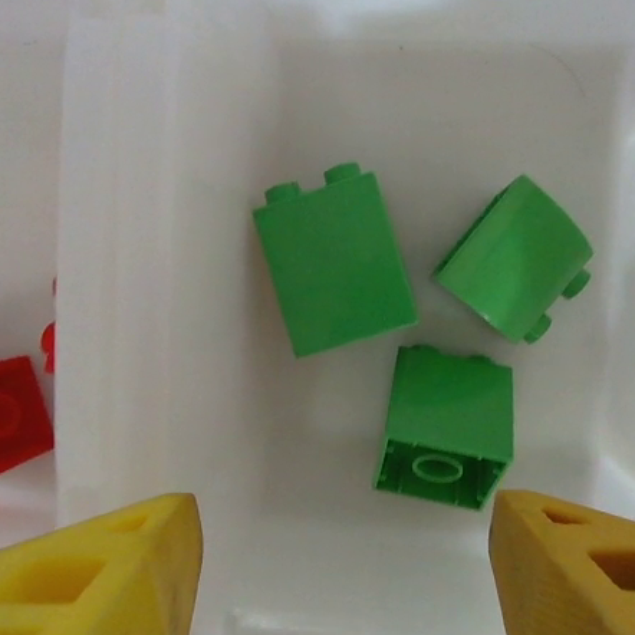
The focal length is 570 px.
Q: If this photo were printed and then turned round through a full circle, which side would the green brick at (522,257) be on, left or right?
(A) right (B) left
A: A
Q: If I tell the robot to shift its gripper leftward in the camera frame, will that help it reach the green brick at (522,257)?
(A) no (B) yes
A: A
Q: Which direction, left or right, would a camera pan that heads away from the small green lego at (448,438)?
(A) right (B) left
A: B
